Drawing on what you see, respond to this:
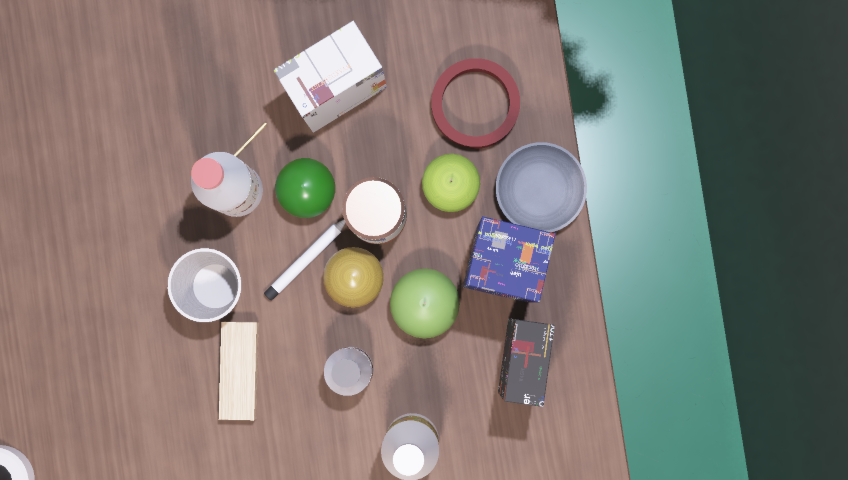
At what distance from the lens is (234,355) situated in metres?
1.755

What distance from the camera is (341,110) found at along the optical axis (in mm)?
1756

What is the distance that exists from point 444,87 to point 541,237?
266mm

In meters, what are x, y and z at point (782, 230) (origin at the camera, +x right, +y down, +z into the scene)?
(0.459, -0.012, 2.028)

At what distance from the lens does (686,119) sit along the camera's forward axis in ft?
8.410

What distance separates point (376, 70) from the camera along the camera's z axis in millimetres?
1639

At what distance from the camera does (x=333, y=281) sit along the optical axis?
1.724 m

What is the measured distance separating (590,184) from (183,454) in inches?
39.64

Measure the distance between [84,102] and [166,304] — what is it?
247mm

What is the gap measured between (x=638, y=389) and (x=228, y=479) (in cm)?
95.6

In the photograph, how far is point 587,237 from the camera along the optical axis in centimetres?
178.3

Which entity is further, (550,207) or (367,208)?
(550,207)

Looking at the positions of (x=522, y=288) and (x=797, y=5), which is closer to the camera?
(x=522, y=288)

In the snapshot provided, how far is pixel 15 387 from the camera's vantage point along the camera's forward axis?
1781 mm

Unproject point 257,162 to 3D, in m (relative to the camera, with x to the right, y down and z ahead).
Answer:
(-0.188, -0.088, 1.789)

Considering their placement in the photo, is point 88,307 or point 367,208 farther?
point 88,307

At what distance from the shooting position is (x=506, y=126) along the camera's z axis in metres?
1.765
